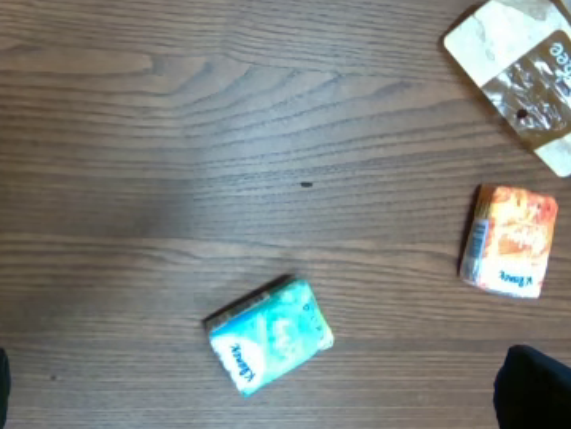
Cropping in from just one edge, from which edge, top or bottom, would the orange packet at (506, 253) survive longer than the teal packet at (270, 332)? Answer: Bottom.
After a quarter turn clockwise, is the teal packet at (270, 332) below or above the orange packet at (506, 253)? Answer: Above.
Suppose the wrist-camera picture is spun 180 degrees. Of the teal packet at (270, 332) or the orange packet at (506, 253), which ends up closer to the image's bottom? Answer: The orange packet.
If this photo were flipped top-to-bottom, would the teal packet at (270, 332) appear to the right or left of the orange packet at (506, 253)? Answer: Left.
